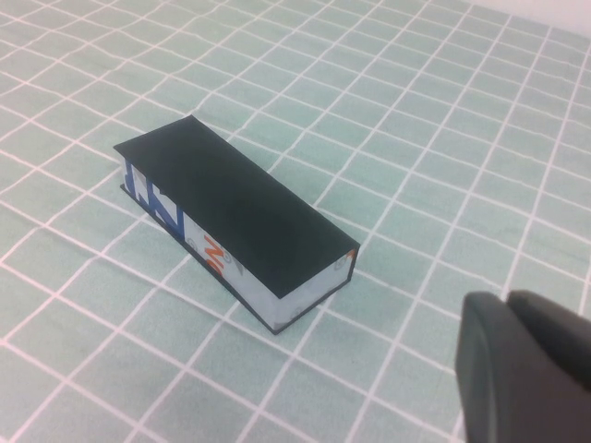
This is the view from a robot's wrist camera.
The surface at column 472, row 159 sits 0.47m from the camera.
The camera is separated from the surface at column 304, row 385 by 0.31m.
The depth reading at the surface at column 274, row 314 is 0.32m.
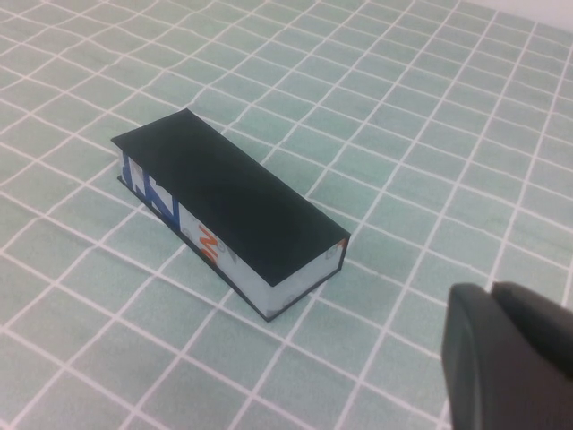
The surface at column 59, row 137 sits 0.44m from the camera.
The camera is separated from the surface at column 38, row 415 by 0.28m.
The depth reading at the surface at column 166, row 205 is 0.37m.
